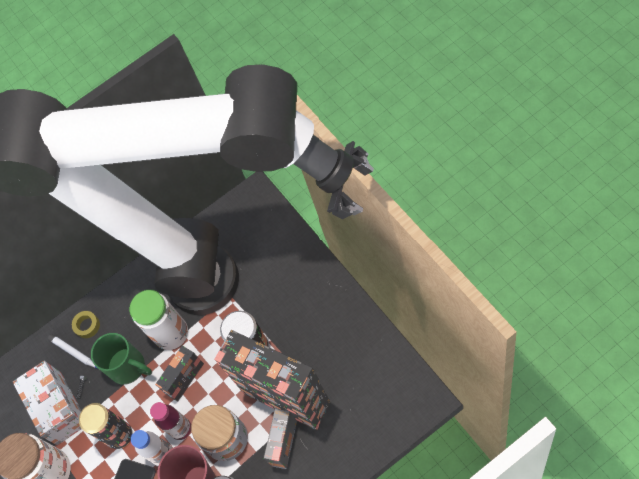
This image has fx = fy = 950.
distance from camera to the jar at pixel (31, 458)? 1.61m.
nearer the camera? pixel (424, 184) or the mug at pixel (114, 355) The mug at pixel (114, 355).
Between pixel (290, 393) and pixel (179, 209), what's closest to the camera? Pixel (290, 393).
